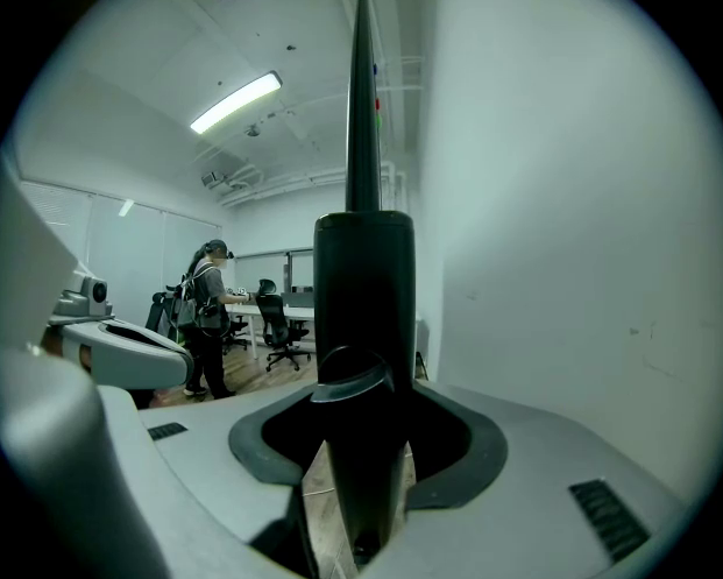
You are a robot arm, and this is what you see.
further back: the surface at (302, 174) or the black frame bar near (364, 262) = The surface at (302, 174).
